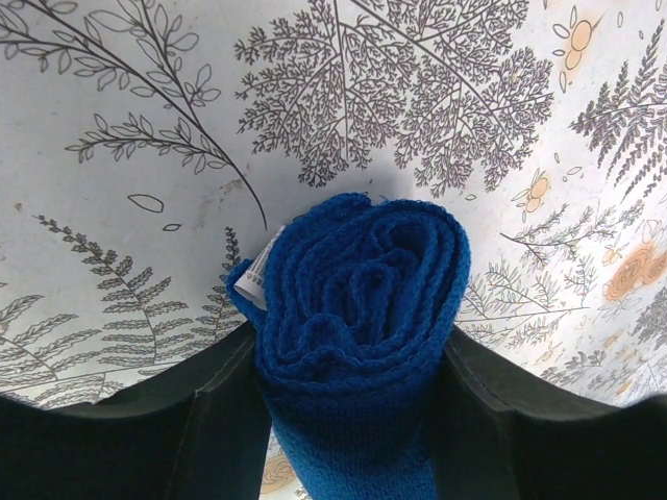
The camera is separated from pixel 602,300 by 29 cm.
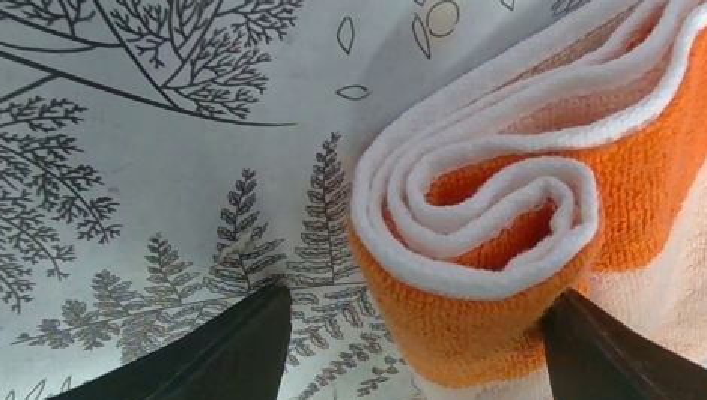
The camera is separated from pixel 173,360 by 10 cm.
